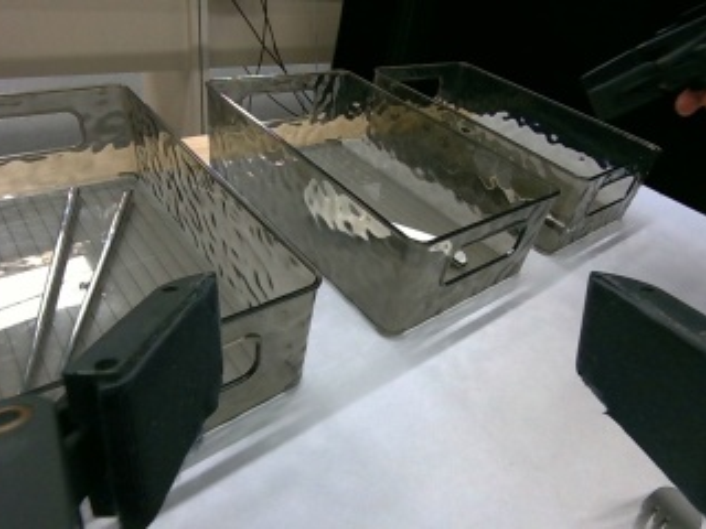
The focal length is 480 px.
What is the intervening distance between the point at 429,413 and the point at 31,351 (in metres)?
0.215

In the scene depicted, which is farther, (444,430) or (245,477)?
(444,430)

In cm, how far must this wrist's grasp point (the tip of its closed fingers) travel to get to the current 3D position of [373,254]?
17.7

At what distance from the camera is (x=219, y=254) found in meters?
0.314

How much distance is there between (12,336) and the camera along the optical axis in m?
0.262

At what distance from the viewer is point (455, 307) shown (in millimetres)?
341

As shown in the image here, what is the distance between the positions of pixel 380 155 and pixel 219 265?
0.228 metres

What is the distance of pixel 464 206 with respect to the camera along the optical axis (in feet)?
1.363

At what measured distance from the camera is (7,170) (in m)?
0.352

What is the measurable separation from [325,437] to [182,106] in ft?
5.085

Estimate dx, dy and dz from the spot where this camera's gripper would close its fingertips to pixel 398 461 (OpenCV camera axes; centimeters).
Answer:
(1.1, 9.2, 12.7)

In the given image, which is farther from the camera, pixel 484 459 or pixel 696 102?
pixel 696 102

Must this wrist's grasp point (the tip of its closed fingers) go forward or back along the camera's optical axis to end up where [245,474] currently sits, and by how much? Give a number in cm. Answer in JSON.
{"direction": "forward", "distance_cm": 11.1}

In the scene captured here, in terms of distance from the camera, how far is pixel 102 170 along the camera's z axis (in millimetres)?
392

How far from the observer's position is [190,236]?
1.129ft

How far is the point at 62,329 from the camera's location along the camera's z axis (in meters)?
0.270

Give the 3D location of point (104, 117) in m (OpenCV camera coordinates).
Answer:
(-0.189, -0.112, 0.368)

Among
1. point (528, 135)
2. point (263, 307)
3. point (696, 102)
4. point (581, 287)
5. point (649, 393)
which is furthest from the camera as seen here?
point (528, 135)

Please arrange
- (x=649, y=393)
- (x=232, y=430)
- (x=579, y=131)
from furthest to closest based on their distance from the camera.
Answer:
(x=579, y=131) > (x=232, y=430) > (x=649, y=393)

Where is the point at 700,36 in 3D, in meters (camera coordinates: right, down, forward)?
(0.219, -0.144, 0.294)

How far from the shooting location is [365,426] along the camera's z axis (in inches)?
9.99

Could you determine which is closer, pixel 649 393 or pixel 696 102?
pixel 649 393

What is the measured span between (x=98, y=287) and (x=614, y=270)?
404mm

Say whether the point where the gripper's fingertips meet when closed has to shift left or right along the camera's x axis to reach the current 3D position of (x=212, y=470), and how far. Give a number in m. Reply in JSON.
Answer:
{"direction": "left", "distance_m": 0.077}

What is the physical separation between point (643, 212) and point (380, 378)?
1.317ft

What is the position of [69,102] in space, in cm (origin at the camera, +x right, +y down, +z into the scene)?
(-20.3, -11.6, 34.6)

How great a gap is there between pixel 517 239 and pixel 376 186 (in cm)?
16.4
